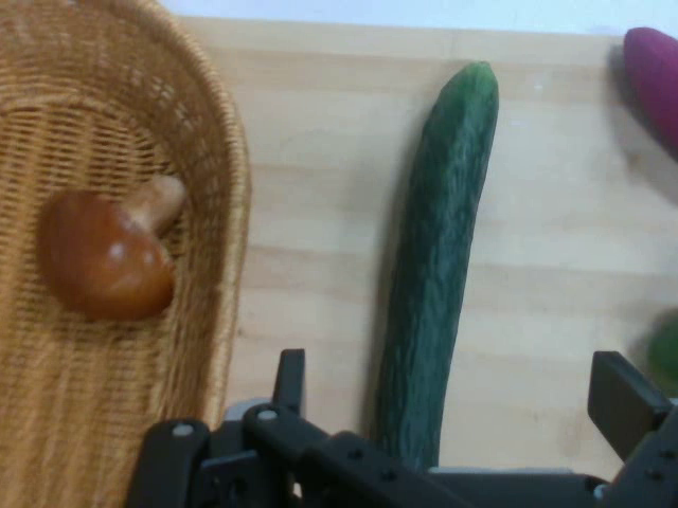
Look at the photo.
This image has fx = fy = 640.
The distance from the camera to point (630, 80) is 37 cm.
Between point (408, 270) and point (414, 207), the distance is 3 cm.
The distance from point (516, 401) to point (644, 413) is 20 cm.
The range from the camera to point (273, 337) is 35 cm.
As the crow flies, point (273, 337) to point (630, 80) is 25 cm.
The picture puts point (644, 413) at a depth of 14 cm.
